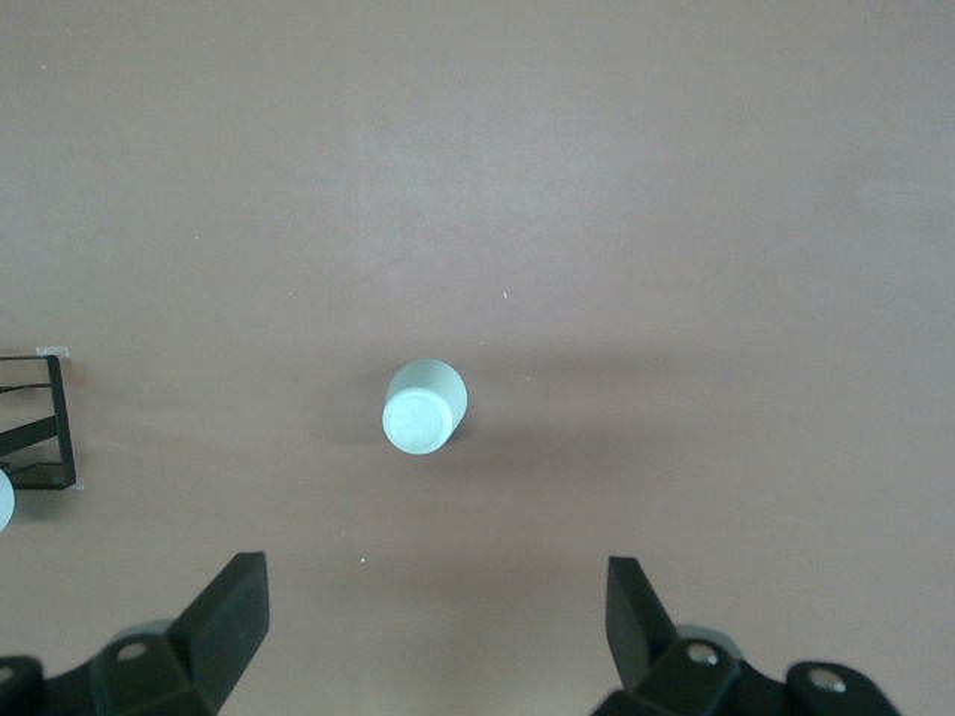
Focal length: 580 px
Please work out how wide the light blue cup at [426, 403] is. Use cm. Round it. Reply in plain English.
roughly 6 cm
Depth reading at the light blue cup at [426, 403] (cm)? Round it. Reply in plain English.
Around 46 cm.
